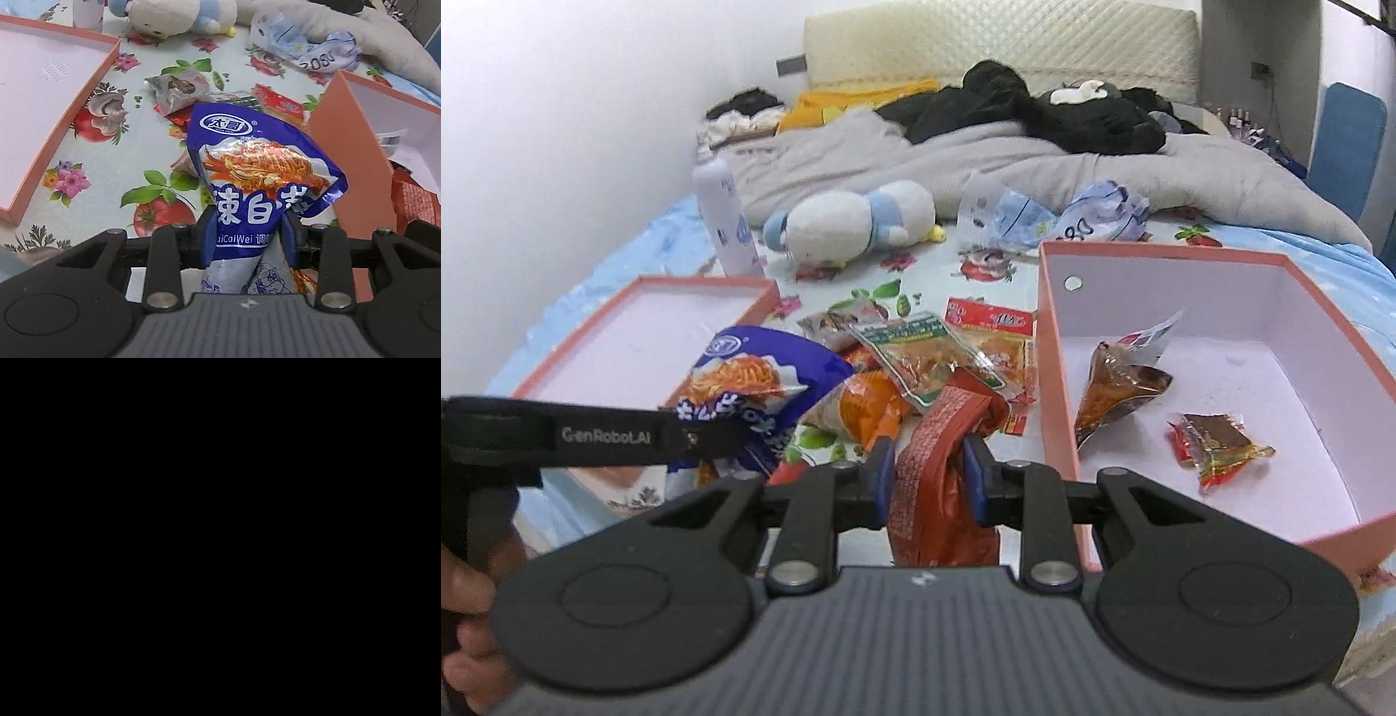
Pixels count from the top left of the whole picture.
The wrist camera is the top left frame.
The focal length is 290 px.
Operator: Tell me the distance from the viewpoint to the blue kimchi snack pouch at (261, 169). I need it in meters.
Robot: ~0.161m.
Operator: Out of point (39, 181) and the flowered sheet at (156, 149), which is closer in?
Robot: Point (39, 181).
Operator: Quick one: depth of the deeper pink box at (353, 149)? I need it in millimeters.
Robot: ~361mm.
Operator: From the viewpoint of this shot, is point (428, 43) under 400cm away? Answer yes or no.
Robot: Yes.
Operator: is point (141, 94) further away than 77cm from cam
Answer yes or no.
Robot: No.
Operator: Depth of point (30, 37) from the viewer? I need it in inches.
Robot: ~16.8in.
